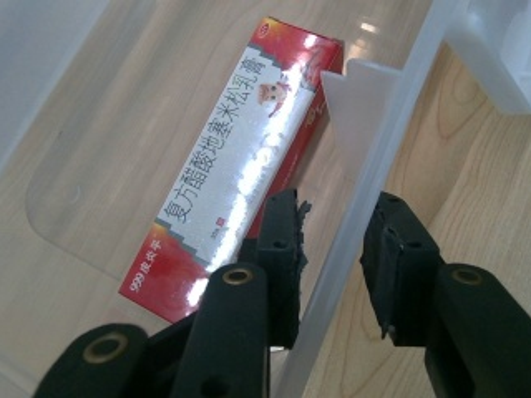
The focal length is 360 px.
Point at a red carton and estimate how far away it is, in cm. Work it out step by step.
Pixel: (258, 131)
Edge pixels: (161, 316), (310, 33)
Span in pixels = sqrt((310 - 161)^2 + (316 - 33)^2) = 320 px
True span: about 13.7 cm
Depth = focal length * true span / span in pixels = 360 * 13.7 / 320 = 15.4 cm
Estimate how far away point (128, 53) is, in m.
0.21
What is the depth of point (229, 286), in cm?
7.0
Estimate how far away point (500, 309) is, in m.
0.06
